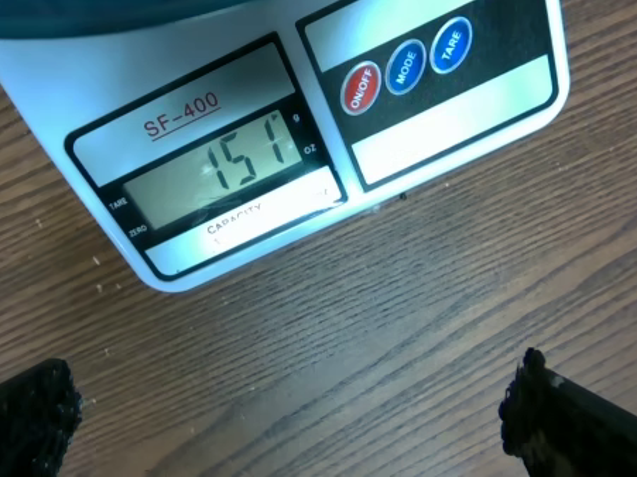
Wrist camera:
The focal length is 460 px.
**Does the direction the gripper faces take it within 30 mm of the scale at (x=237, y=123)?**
no

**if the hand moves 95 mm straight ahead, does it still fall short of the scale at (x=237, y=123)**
no

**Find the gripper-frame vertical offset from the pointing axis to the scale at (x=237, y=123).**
40 mm up

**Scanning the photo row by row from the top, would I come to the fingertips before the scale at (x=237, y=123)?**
no

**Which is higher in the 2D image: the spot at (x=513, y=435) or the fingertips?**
the fingertips

